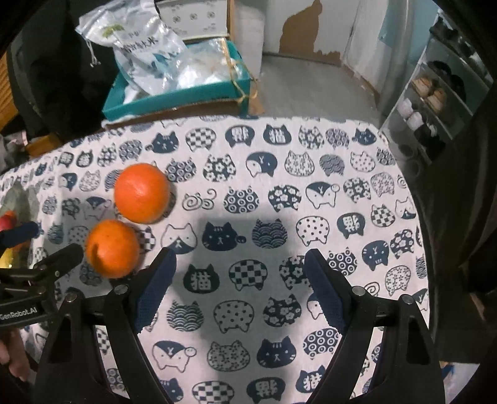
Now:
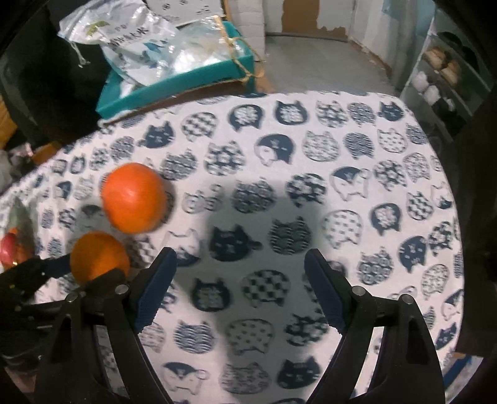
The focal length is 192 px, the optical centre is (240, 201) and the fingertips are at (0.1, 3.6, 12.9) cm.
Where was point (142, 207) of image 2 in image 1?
[149, 203]
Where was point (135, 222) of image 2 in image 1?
[141, 215]
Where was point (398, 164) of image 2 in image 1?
[366, 181]
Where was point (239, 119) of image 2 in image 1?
[234, 137]
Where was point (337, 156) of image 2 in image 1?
[313, 173]
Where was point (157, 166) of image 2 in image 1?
[162, 169]
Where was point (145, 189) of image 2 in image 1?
[153, 187]
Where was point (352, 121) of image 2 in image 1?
[328, 144]
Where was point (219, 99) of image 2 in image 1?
[219, 117]
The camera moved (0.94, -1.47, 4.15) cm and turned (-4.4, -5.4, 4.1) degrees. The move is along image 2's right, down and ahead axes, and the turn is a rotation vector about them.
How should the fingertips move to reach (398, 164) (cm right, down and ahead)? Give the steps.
Match in image 1: (366, 181)
Lens distortion: too large to triangulate
Depth ~ 16.3 cm
Right of the camera ~ 18.4 cm
Down from the camera ~ -4.2 cm
From the fingertips = (right, down, depth) - fingertips = (18.4, -4.2, 16.3) - (0.1, 3.6, 12.9) = (18.3, -7.8, 3.4) cm
Would closing now pinch that exact spot? no
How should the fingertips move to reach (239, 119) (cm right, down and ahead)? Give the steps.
Match in image 1: (234, 137)
Lens distortion: small
With the camera's turn undone = (234, 137) rotated by (4.4, 5.4, -4.1) degrees = (247, 120)
Parallax in x = 247 - 239 = 8 px, too small to triangulate
Depth ~ 19.6 cm
Right of the camera ~ -0.1 cm
Down from the camera ~ -8.9 cm
From the fingertips = (right, down, depth) - fingertips = (-0.1, -8.9, 19.6) - (0.1, 3.6, 12.9) = (-0.2, -12.5, 6.7) cm
Would closing now pinch that exact spot? no
